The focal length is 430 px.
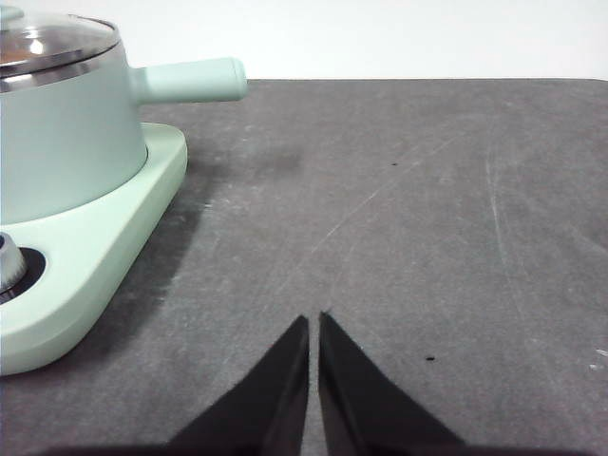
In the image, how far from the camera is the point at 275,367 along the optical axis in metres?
0.091

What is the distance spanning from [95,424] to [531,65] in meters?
0.714

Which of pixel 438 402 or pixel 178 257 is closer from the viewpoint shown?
pixel 438 402

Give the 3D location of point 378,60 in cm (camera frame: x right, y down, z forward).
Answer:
(10.3, -25.7, 66.3)

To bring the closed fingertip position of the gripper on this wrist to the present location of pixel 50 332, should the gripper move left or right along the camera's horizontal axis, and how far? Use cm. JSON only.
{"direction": "left", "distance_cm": 12.8}

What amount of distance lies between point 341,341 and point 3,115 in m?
0.235

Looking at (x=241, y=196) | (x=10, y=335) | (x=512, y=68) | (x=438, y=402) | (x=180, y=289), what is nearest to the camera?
(x=10, y=335)

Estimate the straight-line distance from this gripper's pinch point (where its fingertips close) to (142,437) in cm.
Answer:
14.3

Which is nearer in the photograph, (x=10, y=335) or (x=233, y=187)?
(x=10, y=335)

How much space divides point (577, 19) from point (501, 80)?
0.414 ft

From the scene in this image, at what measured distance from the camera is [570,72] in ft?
2.164

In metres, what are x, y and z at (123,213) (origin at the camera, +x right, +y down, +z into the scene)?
(-0.121, -0.009, 0.277)

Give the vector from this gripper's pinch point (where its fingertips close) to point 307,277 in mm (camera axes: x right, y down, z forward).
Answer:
(-4, 7, 181)

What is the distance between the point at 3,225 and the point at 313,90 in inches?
18.32

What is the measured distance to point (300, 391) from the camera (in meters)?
0.101

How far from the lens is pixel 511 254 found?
32.4cm

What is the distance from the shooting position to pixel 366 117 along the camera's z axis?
550 millimetres

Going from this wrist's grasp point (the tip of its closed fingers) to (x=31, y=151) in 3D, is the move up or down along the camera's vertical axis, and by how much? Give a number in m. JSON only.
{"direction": "up", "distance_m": 0.073}

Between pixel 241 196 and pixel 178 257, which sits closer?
pixel 178 257

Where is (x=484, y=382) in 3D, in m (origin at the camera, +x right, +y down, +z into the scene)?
(0.095, 0.085, 0.235)

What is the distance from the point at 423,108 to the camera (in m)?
0.573

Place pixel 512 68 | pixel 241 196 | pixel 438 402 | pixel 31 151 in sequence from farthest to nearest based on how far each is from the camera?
pixel 512 68 → pixel 241 196 → pixel 31 151 → pixel 438 402

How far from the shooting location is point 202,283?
0.301 m

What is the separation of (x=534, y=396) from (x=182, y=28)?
0.653 metres

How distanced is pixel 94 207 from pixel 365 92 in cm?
44.9

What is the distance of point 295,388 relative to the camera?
9.1cm

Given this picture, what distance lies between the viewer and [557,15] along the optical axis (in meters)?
0.617
